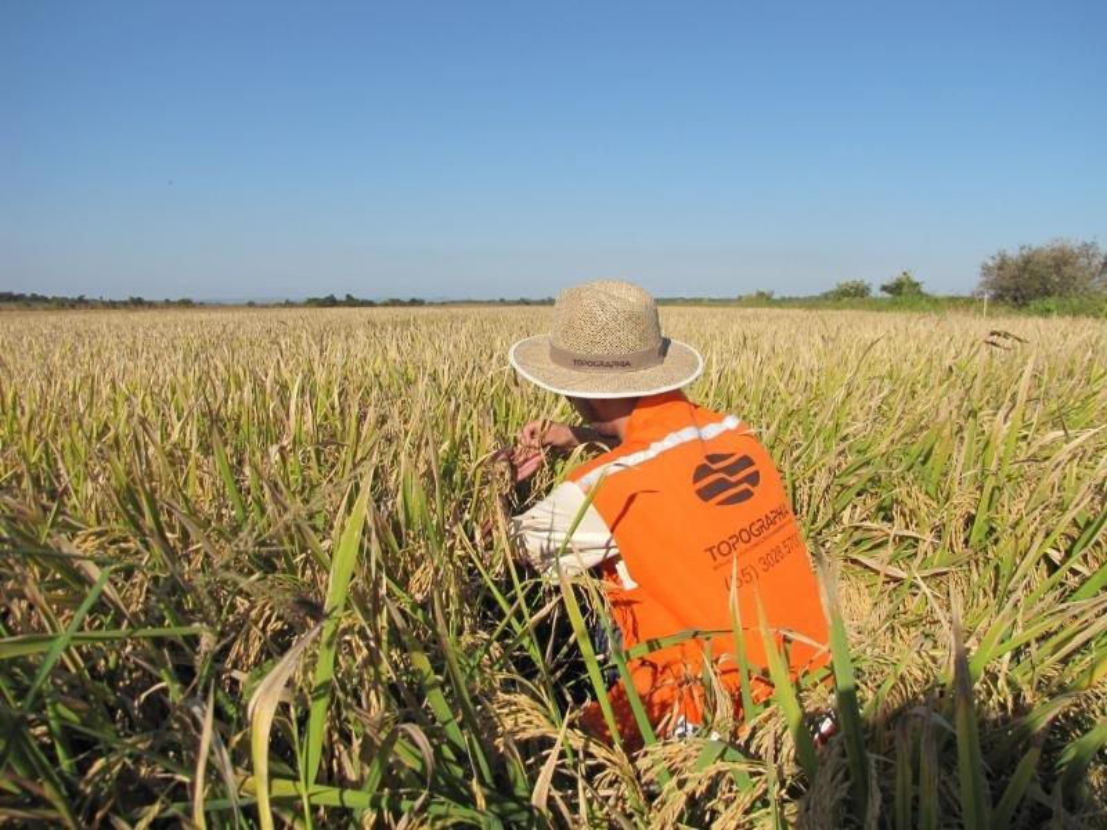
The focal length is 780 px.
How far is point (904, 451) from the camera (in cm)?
211.3
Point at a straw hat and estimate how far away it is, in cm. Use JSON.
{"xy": [605, 346], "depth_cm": 146.2}
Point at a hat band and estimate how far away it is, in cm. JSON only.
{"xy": [608, 360], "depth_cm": 145.5}
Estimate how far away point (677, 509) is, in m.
1.227
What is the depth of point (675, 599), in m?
1.243
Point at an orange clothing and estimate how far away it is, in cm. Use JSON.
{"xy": [695, 555], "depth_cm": 121.3}
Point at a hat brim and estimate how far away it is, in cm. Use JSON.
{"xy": [605, 383], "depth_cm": 143.6}
